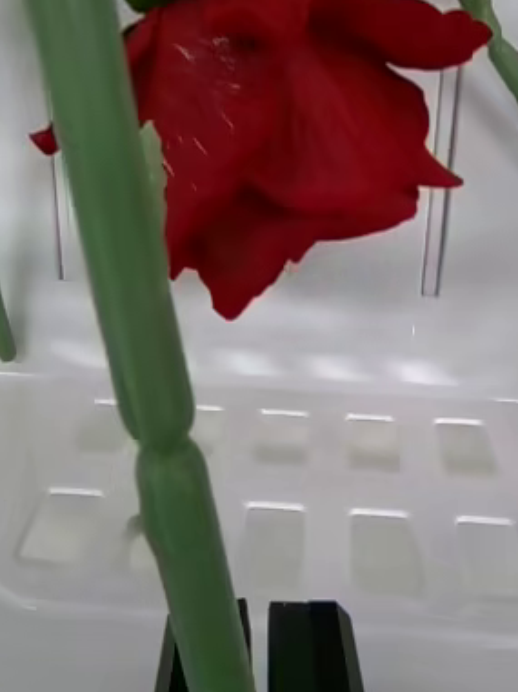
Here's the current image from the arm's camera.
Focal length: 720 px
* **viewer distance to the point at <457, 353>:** 8.3 in.
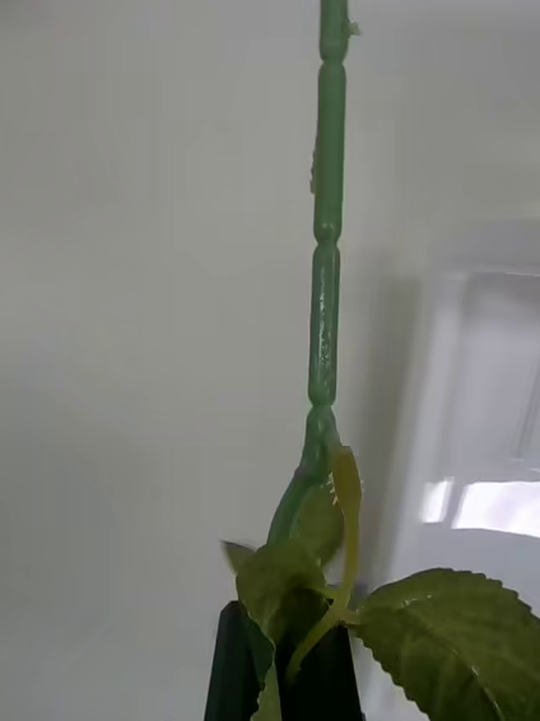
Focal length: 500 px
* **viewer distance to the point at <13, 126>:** 10.2 in.
